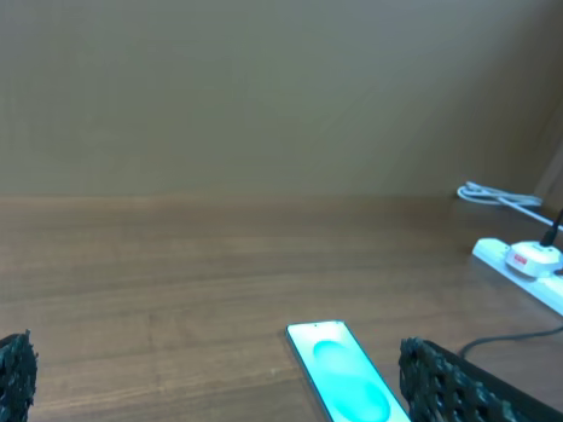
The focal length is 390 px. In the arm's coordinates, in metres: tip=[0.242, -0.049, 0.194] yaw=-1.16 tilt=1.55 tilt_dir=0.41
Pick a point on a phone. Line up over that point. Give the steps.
Phone: at (363, 406)
Where the gripper would land: below the picture
Gap right in the picture ≈ 0.148 m
Gap up in the picture ≈ 0.156 m
Picture right, in the arm's axes = (cos(yaw), sin(yaw)) = (cos(-1.16), sin(-1.16)) = (0.399, -0.917)
Picture up, in the arm's axes = (-sin(yaw), cos(yaw)) = (0.917, 0.399)
Move = gap right · picture right + gap up · picture up = 0.148 · (0.399, -0.917) + 0.156 · (0.917, 0.399) = (0.202, -0.073) m
New position = tip + move = (0.242, -0.049) + (0.202, -0.073) = (0.444, -0.122) m
Length of the move = √(0.202² + (-0.073)²) = 0.215 m
Already lined up (within 0.02 m)? 0.215 ≥ 0.02, so no
